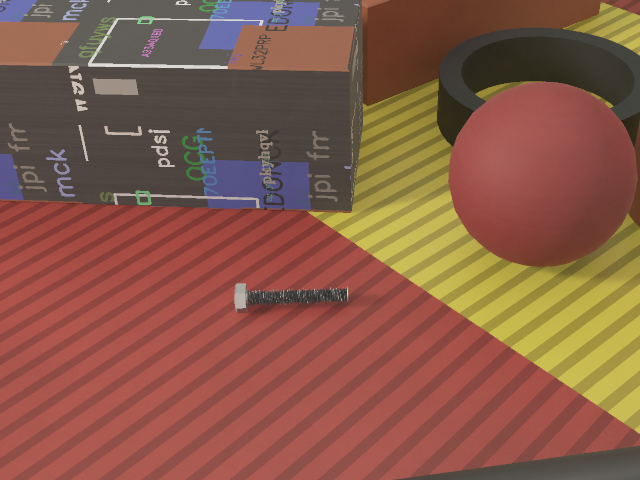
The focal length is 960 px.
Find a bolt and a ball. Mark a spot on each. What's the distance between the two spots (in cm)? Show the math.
Bolt: at (285, 296), depth ≈ 34.1 cm
Ball: at (542, 174), depth ≈ 31.6 cm
Offset in the image plane ≈ 9.5 cm
Depth offset = 34.1 − 31.6 = 2.5 cm
Distance = √(offset in the image plane² + depth offset²) = √(9.5² + 2.5²) = 9.8 cm
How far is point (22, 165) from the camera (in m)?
0.392
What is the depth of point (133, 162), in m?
0.385
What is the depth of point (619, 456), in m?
0.256
